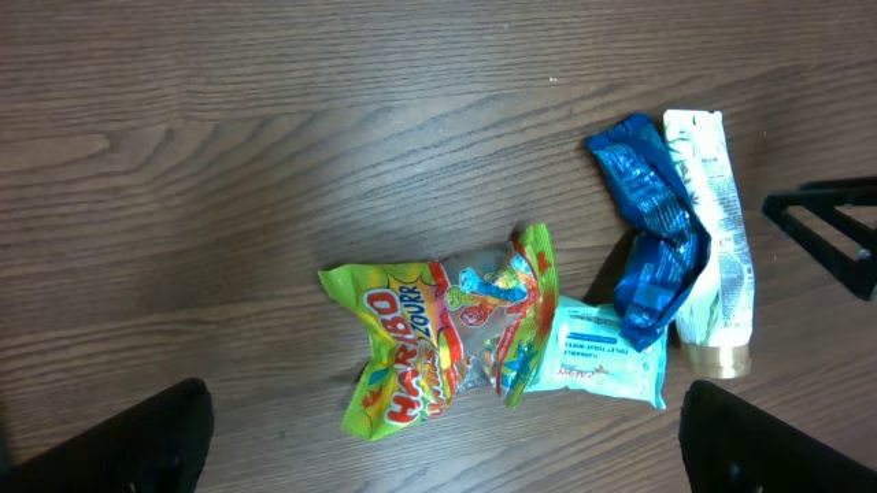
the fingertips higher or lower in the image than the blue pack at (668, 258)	lower
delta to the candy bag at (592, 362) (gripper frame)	right: 117 millimetres, down: 154 millimetres, forward: 195 millimetres
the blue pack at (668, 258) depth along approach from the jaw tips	220 millimetres
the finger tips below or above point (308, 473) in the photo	above
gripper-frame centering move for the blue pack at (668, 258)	right: 169 millimetres, down: 78 millimetres
